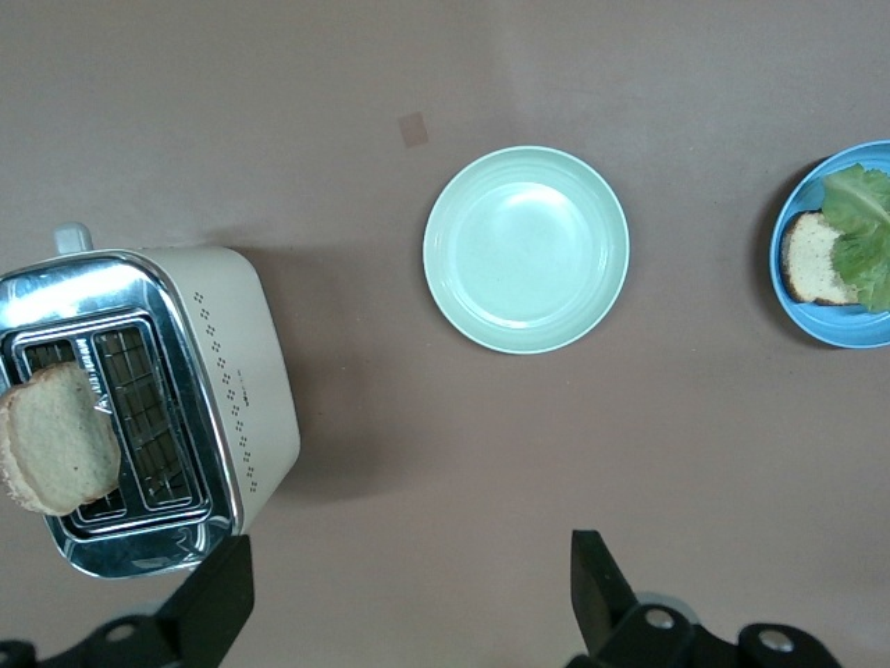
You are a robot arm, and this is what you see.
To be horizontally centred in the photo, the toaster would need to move right.
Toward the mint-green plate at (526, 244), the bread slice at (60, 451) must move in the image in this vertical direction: up.
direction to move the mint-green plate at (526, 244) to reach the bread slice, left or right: left
